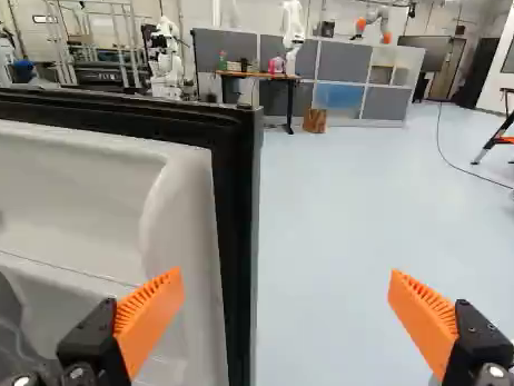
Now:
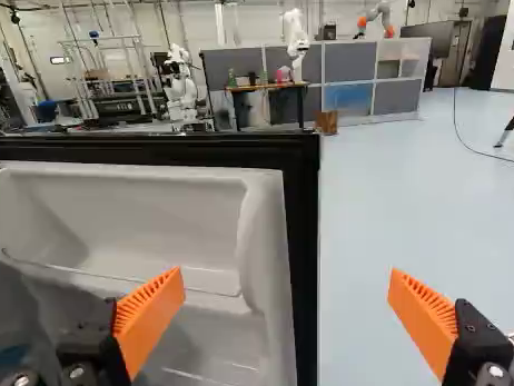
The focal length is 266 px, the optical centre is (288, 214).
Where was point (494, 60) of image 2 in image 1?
[483, 80]
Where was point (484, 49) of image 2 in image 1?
[475, 69]
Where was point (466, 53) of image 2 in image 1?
[458, 71]
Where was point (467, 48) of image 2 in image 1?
[459, 65]
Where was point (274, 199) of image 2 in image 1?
[200, 180]
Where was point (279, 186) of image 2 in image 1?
[207, 166]
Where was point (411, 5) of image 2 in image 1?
[411, 14]
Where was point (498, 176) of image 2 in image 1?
[471, 192]
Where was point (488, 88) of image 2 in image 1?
[474, 107]
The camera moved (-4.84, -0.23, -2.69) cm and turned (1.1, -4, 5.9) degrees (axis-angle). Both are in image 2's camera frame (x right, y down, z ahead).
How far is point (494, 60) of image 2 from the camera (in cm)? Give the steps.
Match in image 1: (483, 80)
Lens distortion: small
With the camera's turn undone = (483, 80) rotated by (-1.1, 4, -5.9) degrees = (495, 58)
Disparity in y = 58 - 60 = -2 px, too small to triangulate
Depth ~ 731.6 cm
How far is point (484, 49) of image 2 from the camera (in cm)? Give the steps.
Match in image 1: (475, 69)
Lens distortion: small
With the camera's turn undone = (475, 69) rotated by (-1.1, 4, -5.9) degrees = (485, 48)
Disparity in x = 485 - 484 = 1 px, too small to triangulate
Depth ~ 756.0 cm
